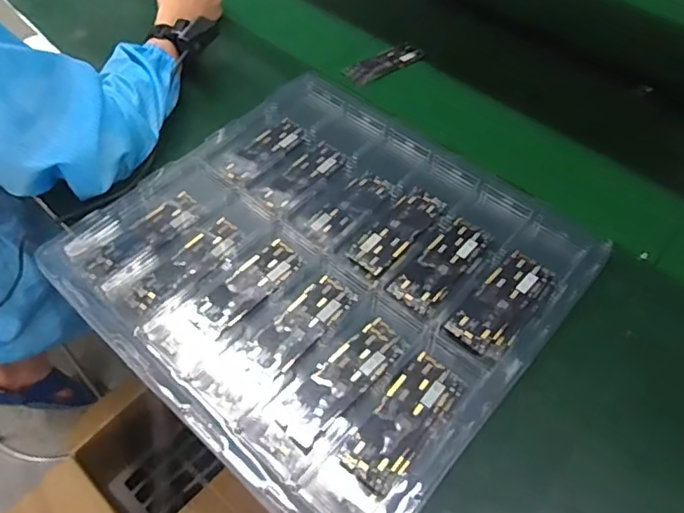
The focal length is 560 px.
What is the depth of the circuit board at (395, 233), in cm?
60.6
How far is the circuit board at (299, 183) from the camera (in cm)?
65.8
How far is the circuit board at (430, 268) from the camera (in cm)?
58.0
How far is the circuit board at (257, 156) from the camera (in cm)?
67.9
